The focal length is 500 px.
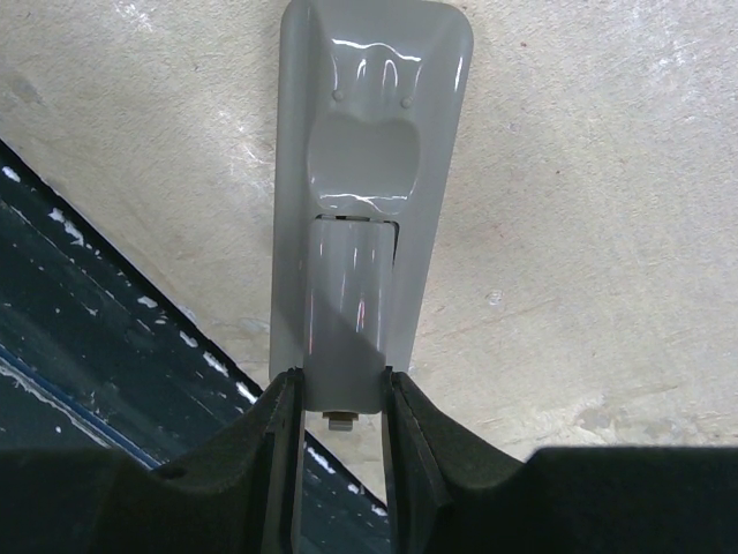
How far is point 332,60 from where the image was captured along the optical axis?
129 millimetres

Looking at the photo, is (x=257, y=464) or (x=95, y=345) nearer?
(x=257, y=464)

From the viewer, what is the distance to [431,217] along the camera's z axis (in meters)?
0.157

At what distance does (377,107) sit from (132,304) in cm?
11.1

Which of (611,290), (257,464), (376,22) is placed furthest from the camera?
(611,290)

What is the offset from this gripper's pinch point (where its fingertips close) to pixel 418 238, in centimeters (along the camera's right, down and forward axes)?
(2.2, -4.0, 1.0)

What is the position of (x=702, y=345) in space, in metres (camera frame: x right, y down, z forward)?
(0.129, 0.027, 0.196)

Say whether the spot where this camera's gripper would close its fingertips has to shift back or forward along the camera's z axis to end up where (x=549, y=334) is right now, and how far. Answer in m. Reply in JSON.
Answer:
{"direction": "forward", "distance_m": 0.043}

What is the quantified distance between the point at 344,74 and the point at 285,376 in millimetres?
80

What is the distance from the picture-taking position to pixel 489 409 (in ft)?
0.687

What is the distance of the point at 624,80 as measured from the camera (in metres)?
0.146

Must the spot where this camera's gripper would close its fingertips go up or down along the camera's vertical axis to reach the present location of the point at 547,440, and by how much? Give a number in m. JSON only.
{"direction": "down", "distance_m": 0.043}

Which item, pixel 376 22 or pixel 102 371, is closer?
pixel 376 22

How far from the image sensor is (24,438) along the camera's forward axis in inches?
7.82

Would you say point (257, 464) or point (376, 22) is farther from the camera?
point (376, 22)

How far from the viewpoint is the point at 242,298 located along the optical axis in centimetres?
17.9

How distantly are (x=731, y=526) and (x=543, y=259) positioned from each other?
15.0 cm

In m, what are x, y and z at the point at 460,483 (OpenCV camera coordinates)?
(0.011, 0.026, 0.062)

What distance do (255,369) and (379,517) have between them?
0.344 ft

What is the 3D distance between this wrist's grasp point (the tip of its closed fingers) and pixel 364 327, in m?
0.017

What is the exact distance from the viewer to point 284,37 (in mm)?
133

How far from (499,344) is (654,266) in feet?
0.197

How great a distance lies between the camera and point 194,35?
136 millimetres

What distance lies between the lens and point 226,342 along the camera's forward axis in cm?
18.8

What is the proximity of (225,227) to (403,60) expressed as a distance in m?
0.077

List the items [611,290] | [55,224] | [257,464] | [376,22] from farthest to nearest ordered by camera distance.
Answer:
[611,290]
[55,224]
[376,22]
[257,464]

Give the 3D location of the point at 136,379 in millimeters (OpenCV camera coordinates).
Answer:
(-91, 40, 192)
